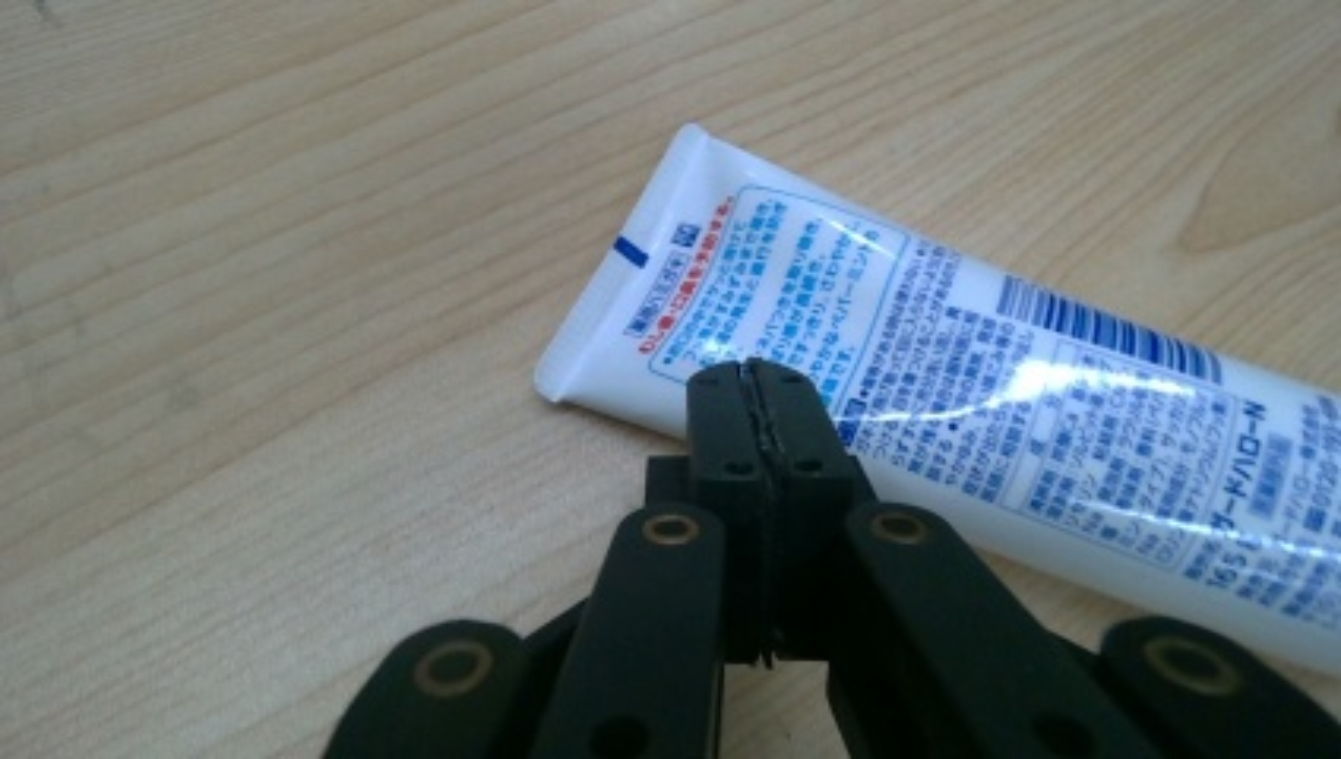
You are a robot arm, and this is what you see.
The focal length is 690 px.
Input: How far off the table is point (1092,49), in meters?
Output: 0.000 metres.
